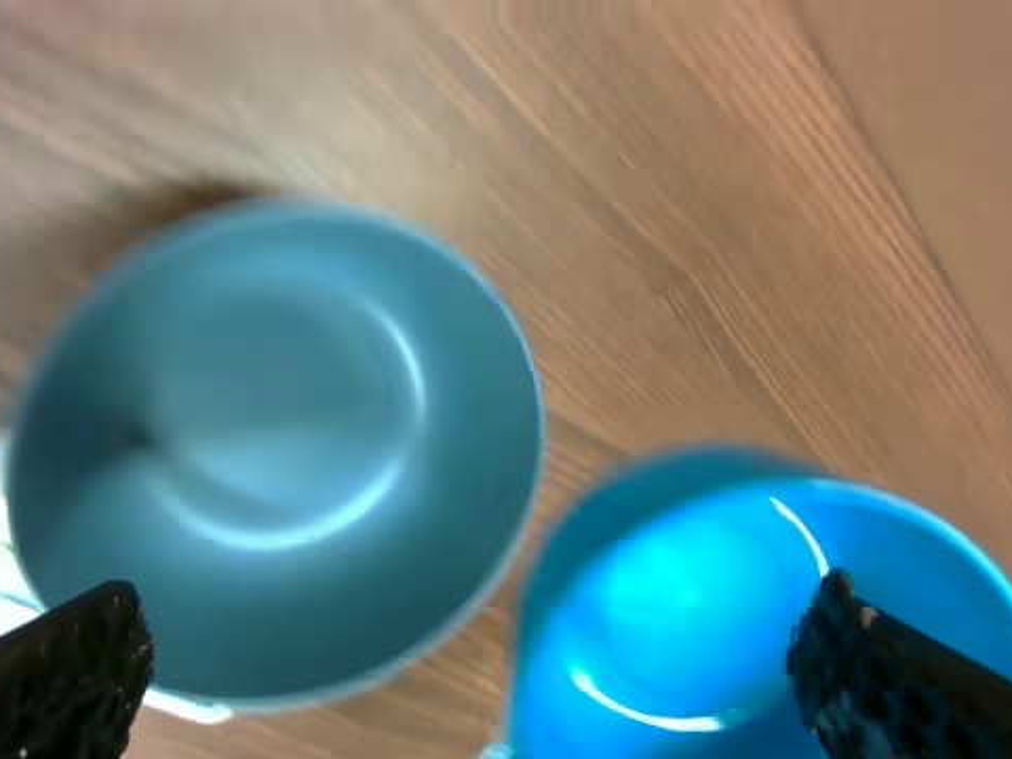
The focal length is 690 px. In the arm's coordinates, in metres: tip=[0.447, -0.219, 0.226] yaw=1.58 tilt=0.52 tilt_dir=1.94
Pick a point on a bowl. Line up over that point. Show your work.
Bowl: at (279, 424)
Spot straight below the gripper: (239, 341)
Offset right in the picture ≈ 0.013 m
Offset up in the picture ≈ -0.036 m
Picture right, in the arm's axes = (cos(yaw), sin(yaw)) = (cos(1.58), sin(1.58)) = (-0.009, 1.000)
Picture up, in the arm's axes = (-sin(yaw), cos(yaw)) = (-1.000, -0.009)
Move = offset right × picture right + offset up × picture up = 0.013 × (-0.009, 1.000) + (-0.036) × (-1.000, -0.009) = (0.036, 0.013) m
Goal = tip + move = (0.447, -0.219) + (0.036, 0.013) = (0.483, -0.206) m
Distance to move = √(0.036² + 0.013²) = 0.038 m
Already lined up (within 0.02 m)? 0.038 ≥ 0.02, so no
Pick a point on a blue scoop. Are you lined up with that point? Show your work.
Blue scoop: at (686, 559)
Spot straight below the gripper: (239, 341)
Offset right in the picture ≈ 0.058 m
Offset up in the picture ≈ -0.016 m
Picture right, in the arm's axes = (cos(yaw), sin(yaw)) = (cos(1.58), sin(1.58)) = (-0.009, 1.000)
Picture up, in the arm's axes = (-sin(yaw), cos(yaw)) = (-1.000, -0.009)
Move = offset right × picture right + offset up × picture up = 0.058 × (-0.009, 1.000) + (-0.016) × (-1.000, -0.009) = (0.015, 0.058) m
Goal = tip + move = (0.447, -0.219) + (0.015, 0.058) = (0.462, -0.161) m
Distance to move = √(0.015² + 0.058²) = 0.060 m
Lined up (within 0.02 m)? 0.060 ≥ 0.02, so no
